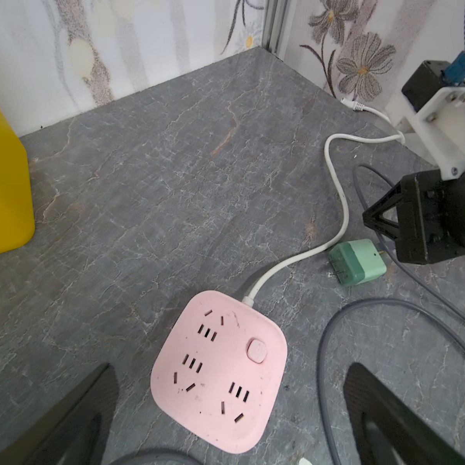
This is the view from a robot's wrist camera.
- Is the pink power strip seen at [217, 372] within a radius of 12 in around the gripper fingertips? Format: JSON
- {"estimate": true}
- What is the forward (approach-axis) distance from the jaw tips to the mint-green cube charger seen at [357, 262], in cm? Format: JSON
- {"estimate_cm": 16.3}
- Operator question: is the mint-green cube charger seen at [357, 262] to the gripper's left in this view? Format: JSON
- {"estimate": false}
